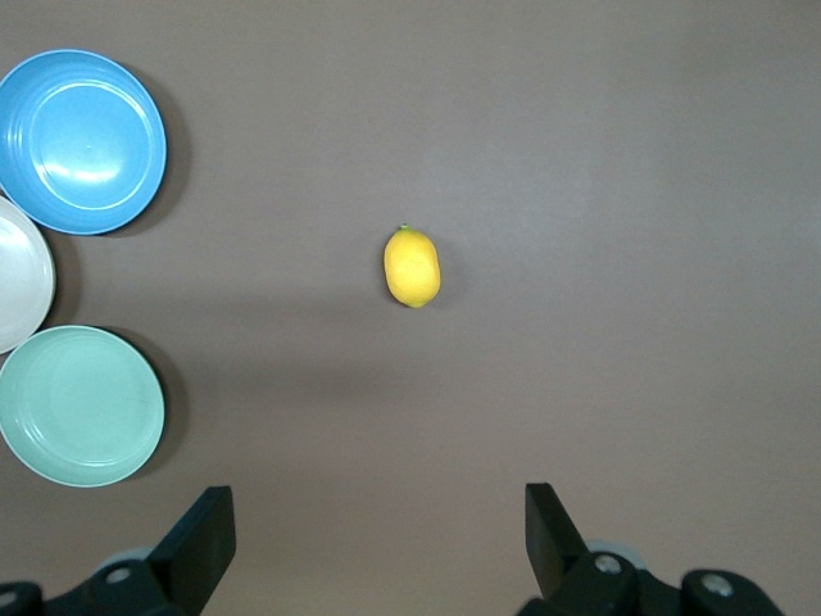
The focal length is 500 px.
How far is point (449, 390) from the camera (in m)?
0.607
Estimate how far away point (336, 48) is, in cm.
55.5
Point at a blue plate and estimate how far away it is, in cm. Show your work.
Position in the image: (84, 146)
Endpoints: (83, 50), (83, 234)
Span in the image = 234 - 50 = 184 px
Physical span ~ 19.9 cm
Depth = focal length * physical span / span in the image = 500 * 19.9 / 184 = 54.1 cm
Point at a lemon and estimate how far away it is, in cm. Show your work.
Position in the image: (412, 262)
Endpoints: (404, 224), (418, 307)
Span in the image = sqrt((418 - 404)**2 + (307 - 224)**2) = 84 px
Physical span ~ 9.3 cm
Depth = focal length * physical span / span in the image = 500 * 9.3 / 84 = 55.4 cm
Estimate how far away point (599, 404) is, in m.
0.608
